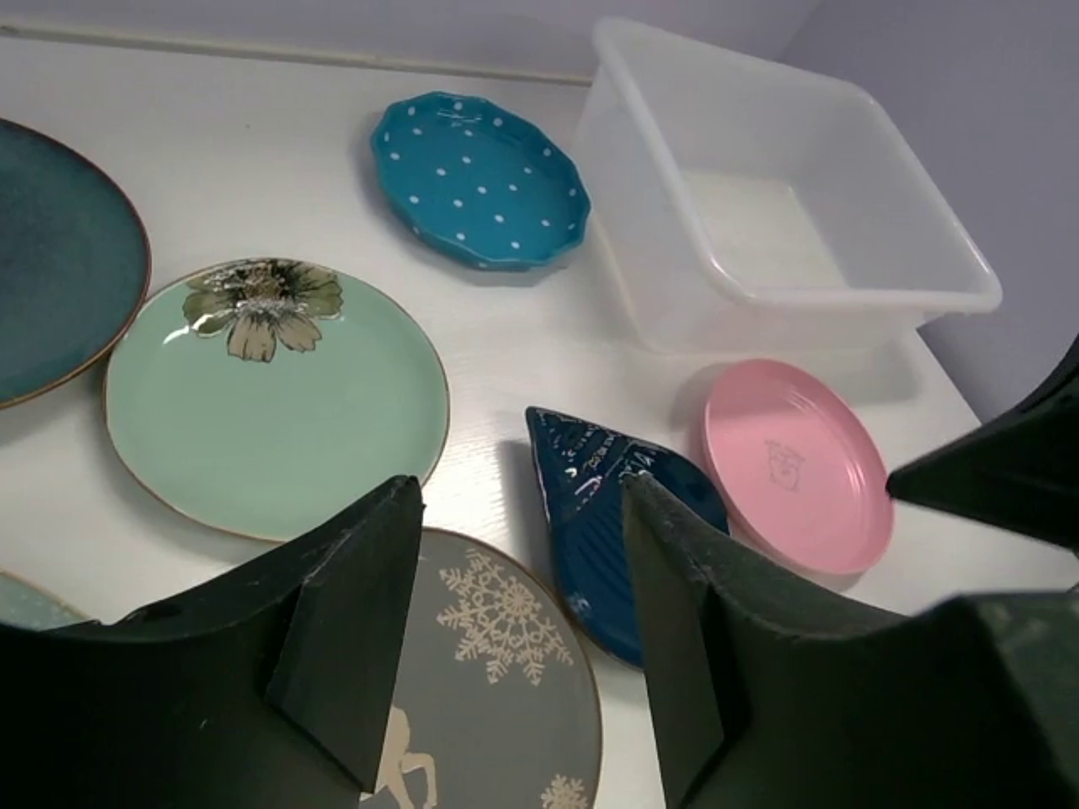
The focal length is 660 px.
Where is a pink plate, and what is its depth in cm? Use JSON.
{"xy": [796, 467], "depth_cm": 57.9}
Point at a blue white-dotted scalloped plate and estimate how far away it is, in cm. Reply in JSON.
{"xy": [474, 177], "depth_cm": 58.4}
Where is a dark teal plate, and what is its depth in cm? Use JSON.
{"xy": [73, 236], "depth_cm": 39.2}
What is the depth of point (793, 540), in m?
0.534
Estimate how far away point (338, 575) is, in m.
0.092
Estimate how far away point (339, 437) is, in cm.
41.6
